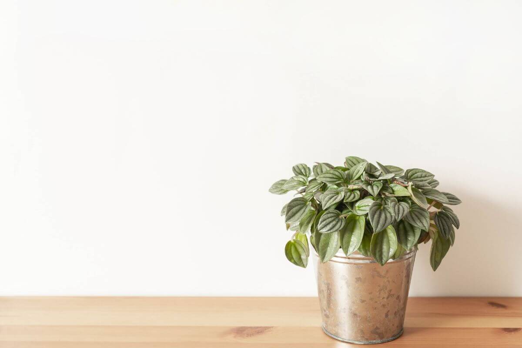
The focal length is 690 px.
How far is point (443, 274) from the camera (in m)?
1.076
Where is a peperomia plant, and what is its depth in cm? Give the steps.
Pixel: (366, 211)
Edges: (283, 207), (457, 217)
Apparent span = √((457 − 283)² + (217 − 207)²) = 174 px
Physical span ≈ 22.1 cm
Depth = focal length × physical span / apparent span = 690 × 22.1 / 174 = 87.6 cm
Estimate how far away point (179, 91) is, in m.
1.056
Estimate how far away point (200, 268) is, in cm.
109.0
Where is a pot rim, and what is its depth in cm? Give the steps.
Pixel: (363, 258)
Edges: (313, 255), (414, 255)
Apparent span = 414 − 313 = 101 px
Physical span ≈ 12.9 cm
Depth = focal length × physical span / apparent span = 690 × 12.9 / 101 = 88.1 cm
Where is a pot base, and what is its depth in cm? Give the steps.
Pixel: (363, 342)
Edges: (322, 330), (397, 337)
Apparent span = √((397 − 322)² + (337 − 330)²) = 75 px
Physical span ≈ 10.1 cm
Depth = focal length × physical span / apparent span = 690 × 10.1 / 75 = 92.9 cm
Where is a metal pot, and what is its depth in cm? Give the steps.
Pixel: (363, 297)
Edges: (319, 299), (406, 295)
Apparent span = √((406 − 319)² + (299 − 295)²) = 87 px
Physical span ≈ 11.5 cm
Depth = focal length × physical span / apparent span = 690 × 11.5 / 87 = 91.2 cm
